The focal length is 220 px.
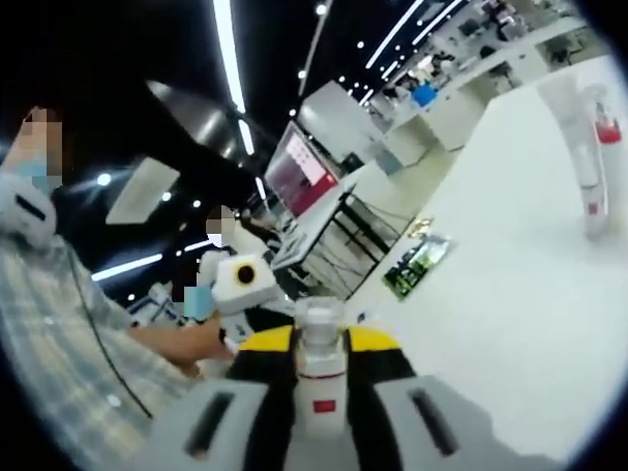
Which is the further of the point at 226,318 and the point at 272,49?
the point at 272,49

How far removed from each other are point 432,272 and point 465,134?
2693mm

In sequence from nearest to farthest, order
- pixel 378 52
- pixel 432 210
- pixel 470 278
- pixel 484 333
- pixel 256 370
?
pixel 256 370 < pixel 484 333 < pixel 470 278 < pixel 432 210 < pixel 378 52

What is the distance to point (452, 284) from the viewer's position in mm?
284

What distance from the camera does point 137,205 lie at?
6.784 ft

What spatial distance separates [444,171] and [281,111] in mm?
3668

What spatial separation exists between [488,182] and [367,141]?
175.28 inches

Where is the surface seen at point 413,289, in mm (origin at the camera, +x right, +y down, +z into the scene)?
(180, 99, 357)

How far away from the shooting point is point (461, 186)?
1.463 feet

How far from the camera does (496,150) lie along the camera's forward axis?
39.1 centimetres

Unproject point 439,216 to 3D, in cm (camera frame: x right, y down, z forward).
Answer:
(29.5, -4.3, 45.0)

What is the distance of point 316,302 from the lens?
113 mm

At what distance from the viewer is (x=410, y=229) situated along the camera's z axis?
0.53m

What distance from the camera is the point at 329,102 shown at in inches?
165.25

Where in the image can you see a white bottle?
(321, 385)

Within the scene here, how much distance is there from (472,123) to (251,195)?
14.467ft

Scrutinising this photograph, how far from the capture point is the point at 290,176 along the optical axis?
0.71m

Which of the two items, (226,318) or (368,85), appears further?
(368,85)
